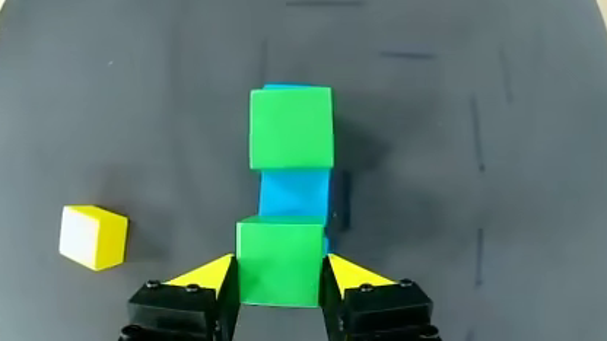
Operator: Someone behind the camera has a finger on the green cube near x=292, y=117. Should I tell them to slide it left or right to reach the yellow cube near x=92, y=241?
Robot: Left
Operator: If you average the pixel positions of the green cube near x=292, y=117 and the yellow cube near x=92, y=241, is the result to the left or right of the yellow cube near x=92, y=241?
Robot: Right
